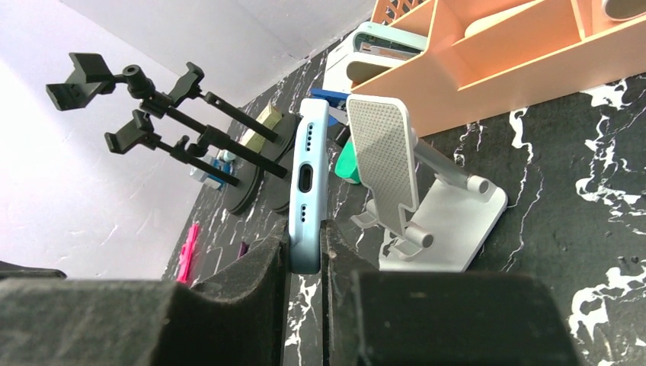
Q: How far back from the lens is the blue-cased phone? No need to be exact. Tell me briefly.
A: Approximately 5 inches.
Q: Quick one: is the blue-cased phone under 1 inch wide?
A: Yes
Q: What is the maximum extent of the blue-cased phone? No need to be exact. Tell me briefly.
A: Around 3 inches, longest side.
